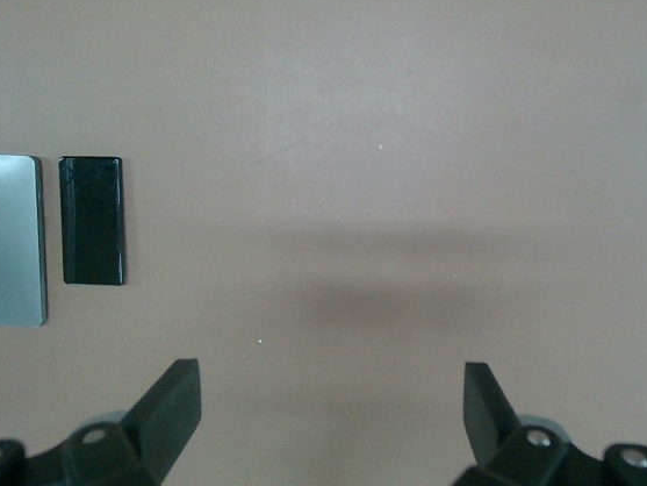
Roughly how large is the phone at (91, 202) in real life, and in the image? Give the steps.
Actual span ~ 15.6 cm
Edges: (90, 157), (95, 284)
Span in pixels = sqrt((95 - 90)**2 + (284 - 157)**2) = 127 px
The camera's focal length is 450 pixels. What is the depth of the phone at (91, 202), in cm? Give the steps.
Distance from the camera = focal length * actual span / span in pixels = 450 * 15.6 / 127 = 55.3 cm
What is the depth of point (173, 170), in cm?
54.0
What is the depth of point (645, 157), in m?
0.54
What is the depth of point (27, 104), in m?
0.53
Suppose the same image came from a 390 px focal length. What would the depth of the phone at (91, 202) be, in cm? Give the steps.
Distance from the camera = focal length * actual span / span in pixels = 390 * 15.6 / 127 = 47.9 cm
